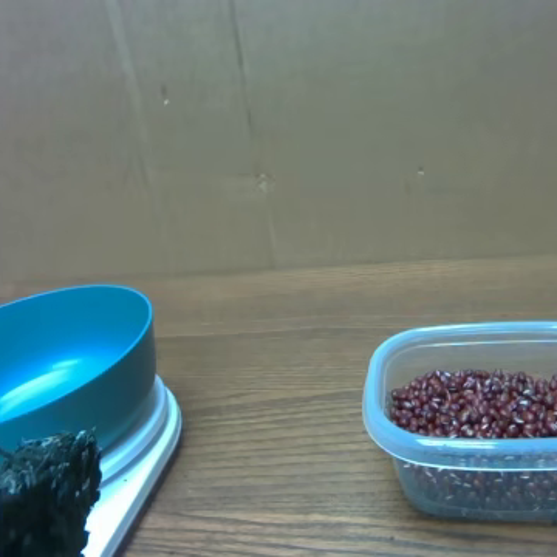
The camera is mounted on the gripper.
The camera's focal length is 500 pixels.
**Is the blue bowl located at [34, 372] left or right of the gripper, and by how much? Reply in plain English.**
The off-center distance of the blue bowl from the gripper centerline is 24.4 cm to the left.

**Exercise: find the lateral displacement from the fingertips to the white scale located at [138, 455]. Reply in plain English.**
Measured sideways from the fingers, the position of the white scale is 13.8 cm to the left.

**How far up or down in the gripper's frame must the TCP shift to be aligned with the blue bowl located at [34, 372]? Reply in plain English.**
For the arm to point straight at the blue bowl located at [34, 372], its up/down shift in the tool frame is 15.8 cm down.

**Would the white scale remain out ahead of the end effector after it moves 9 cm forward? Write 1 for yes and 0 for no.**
1

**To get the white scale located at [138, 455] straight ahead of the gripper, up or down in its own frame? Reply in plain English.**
To aim directly at the white scale located at [138, 455], the end effector must shift, in its own frame, down.

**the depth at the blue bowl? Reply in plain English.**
The camera's distance to the blue bowl comes out to 38.9 cm.

